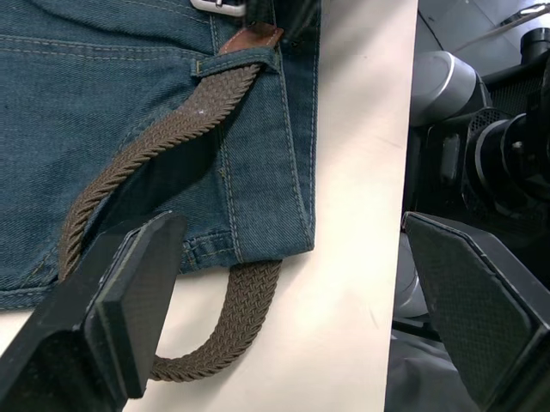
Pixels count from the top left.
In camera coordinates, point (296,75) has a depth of 19.8 centimeters.
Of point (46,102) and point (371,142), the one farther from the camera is point (371,142).
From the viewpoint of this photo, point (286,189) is 16.5 centimeters away.
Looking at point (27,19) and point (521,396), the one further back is point (27,19).
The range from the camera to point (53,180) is 16.6 centimeters.
